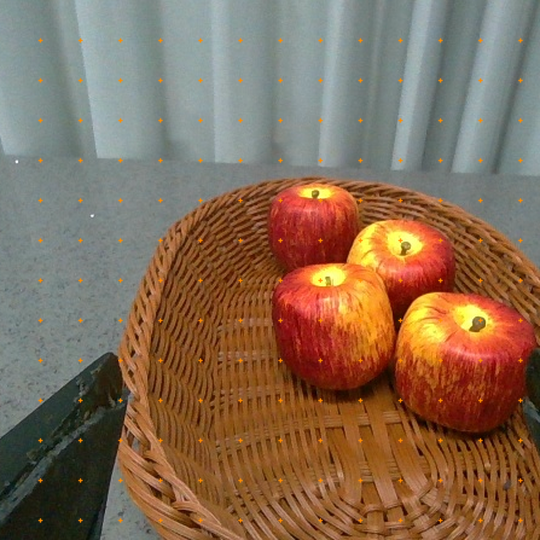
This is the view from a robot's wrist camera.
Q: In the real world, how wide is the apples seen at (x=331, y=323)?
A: ~0.065 metres
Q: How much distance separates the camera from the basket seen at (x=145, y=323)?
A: ~0.243 metres
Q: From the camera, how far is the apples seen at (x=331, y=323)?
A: ~0.248 metres
